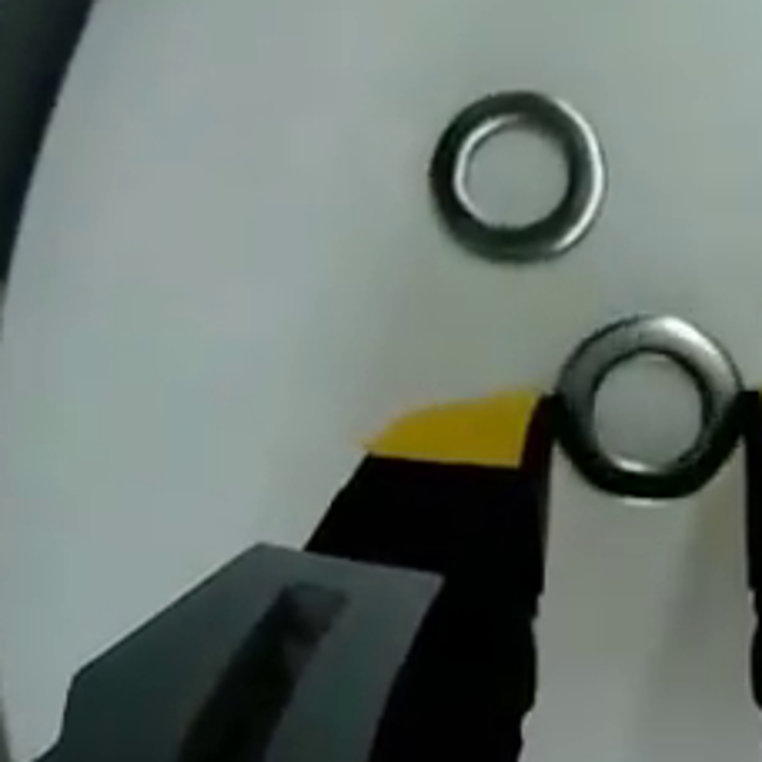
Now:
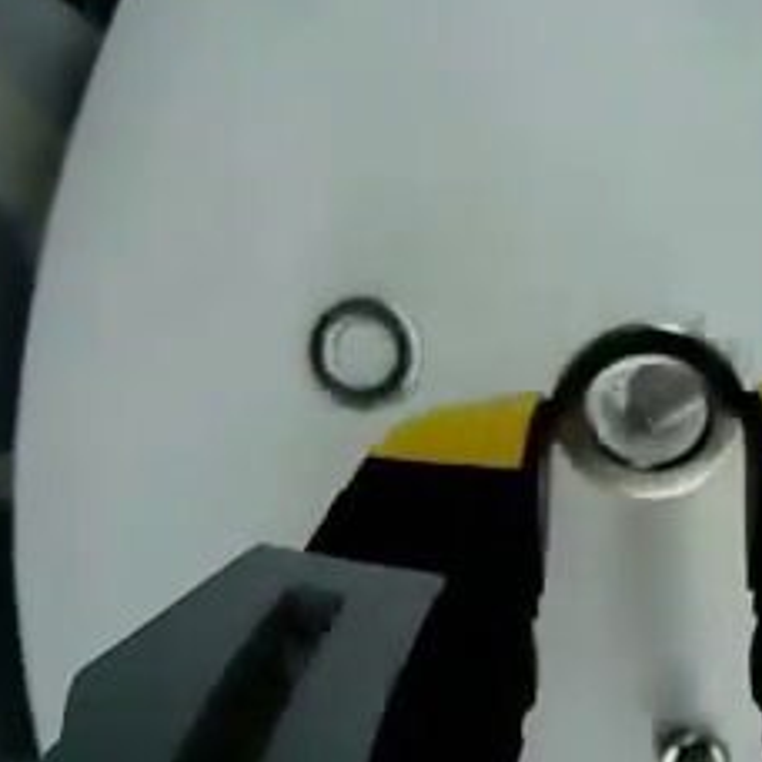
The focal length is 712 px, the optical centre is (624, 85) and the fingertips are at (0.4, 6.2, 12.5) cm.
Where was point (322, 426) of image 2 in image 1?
[432, 278]
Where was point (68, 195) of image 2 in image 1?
out of view
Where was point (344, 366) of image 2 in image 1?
[481, 191]
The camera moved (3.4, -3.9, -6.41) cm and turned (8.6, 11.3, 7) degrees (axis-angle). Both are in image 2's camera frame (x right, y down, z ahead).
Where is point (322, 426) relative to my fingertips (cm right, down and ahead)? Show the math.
Match in image 1: (432, 278)
Lens distortion: too large to triangulate
Depth: about 18.5 cm
Right of the camera: about -9.2 cm
Down from the camera: about 10.4 cm
From the fingertips = (right, down, depth) - fingertips = (-9.2, 10.4, 18.5) - (0.4, 6.2, 12.5) = (-9.6, 4.2, 6.0) cm
Between the fingers? no
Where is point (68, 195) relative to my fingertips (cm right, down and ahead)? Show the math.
Match in image 1: out of view, so can't triangulate
Depth: about 21.0 cm
Right of the camera: about -21.5 cm
Down from the camera: about 4.3 cm
From the fingertips = (right, down, depth) - fingertips = (-21.5, 4.3, 21.0) - (0.4, 6.2, 12.5) = (-21.9, -1.9, 8.5) cm
Between the fingers? no
